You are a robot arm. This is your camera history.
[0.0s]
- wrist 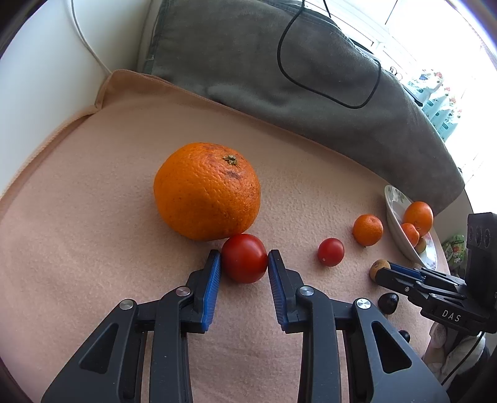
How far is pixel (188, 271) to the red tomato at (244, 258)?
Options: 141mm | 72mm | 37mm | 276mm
37mm
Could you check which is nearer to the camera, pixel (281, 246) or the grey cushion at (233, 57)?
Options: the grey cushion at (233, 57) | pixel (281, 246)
pixel (281, 246)
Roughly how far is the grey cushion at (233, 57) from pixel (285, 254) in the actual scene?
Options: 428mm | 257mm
257mm
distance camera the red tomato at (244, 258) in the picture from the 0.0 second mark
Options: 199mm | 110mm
110mm
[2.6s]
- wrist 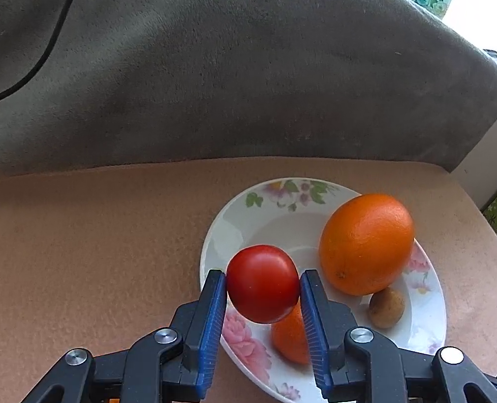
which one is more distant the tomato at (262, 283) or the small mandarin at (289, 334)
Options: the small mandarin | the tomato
the small mandarin
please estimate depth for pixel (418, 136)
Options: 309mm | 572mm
309mm
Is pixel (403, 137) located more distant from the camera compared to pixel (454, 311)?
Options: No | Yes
Yes
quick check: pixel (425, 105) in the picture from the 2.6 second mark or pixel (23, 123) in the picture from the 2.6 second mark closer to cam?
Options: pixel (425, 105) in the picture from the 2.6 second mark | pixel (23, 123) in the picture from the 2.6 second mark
pixel (23, 123) in the picture from the 2.6 second mark
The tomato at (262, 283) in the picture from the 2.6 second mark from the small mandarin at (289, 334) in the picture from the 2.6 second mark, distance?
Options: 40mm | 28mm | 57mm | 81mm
57mm
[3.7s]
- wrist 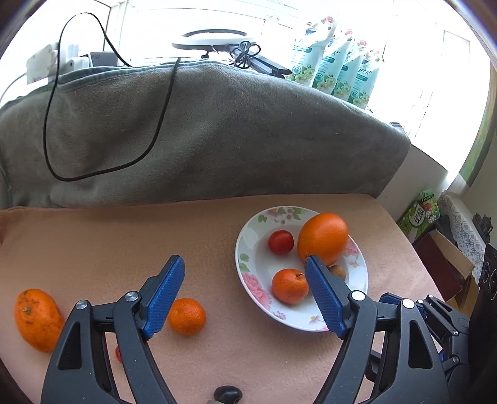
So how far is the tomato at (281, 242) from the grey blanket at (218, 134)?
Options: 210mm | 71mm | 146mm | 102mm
146mm
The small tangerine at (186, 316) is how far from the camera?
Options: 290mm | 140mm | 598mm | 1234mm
140mm
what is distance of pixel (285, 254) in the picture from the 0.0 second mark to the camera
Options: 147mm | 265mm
147mm
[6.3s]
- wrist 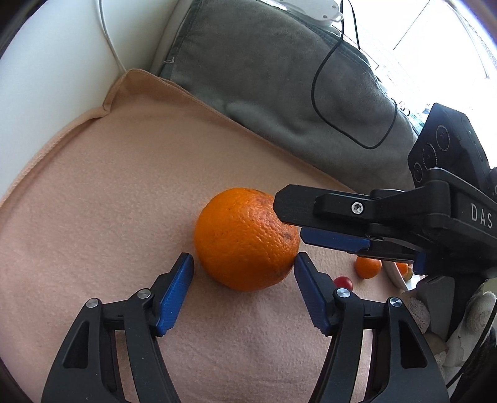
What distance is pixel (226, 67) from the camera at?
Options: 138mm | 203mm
203mm
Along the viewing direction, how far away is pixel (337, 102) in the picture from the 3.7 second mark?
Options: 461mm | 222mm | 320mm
222mm
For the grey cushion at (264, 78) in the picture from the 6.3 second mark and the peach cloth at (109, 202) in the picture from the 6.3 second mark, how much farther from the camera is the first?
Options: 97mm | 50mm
97mm
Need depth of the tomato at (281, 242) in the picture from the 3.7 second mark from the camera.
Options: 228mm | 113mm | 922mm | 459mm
228mm
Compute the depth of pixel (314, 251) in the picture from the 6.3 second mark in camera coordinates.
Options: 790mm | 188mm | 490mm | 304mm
188mm
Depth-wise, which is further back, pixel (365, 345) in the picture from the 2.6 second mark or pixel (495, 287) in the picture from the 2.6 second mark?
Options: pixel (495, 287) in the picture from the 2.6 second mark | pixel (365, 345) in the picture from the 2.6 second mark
pixel (495, 287) in the picture from the 2.6 second mark
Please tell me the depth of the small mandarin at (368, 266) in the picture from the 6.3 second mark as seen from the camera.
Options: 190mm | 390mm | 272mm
190mm
